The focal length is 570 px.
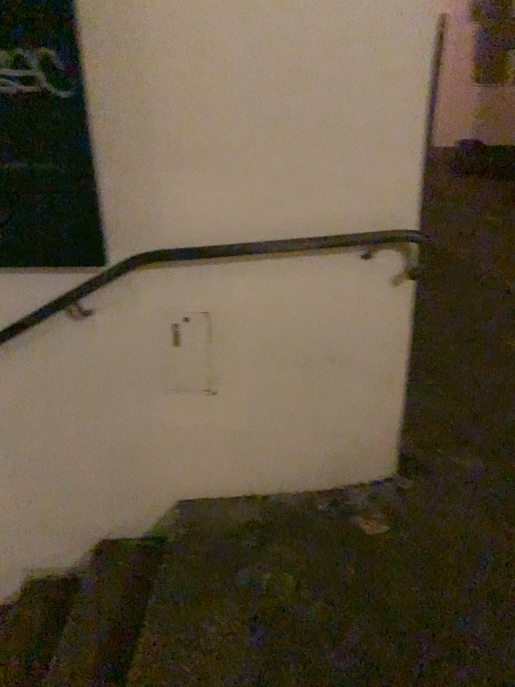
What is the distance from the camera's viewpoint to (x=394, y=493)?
1.89 m

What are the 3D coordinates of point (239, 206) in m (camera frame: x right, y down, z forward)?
(-0.05, -0.35, 1.56)

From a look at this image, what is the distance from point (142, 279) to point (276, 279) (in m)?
0.39

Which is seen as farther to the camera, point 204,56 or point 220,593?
point 220,593

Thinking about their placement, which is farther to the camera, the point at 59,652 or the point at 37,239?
the point at 59,652

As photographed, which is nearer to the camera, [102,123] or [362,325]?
[102,123]

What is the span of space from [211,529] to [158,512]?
9.9 inches

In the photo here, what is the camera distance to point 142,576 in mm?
1805

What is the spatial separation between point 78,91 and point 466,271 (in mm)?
3109

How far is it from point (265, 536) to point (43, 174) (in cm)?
122

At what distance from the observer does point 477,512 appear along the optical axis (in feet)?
5.80

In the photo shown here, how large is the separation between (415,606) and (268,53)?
4.78 feet

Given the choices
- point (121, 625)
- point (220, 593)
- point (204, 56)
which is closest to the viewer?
point (204, 56)

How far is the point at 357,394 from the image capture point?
1.83m

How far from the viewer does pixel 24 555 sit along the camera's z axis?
208 centimetres

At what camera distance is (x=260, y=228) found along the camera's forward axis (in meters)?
1.59

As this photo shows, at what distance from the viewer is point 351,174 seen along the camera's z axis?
1.54 metres

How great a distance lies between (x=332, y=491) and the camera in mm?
1938

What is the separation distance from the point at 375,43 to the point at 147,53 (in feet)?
1.83

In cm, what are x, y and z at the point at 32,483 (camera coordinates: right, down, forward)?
(-76, 50, 193)

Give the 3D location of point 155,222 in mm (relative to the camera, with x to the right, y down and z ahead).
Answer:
(-279, -313, 1575)

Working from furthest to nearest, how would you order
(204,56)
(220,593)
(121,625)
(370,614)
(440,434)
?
(440,434), (121,625), (220,593), (370,614), (204,56)

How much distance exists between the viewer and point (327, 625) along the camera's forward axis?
1471mm
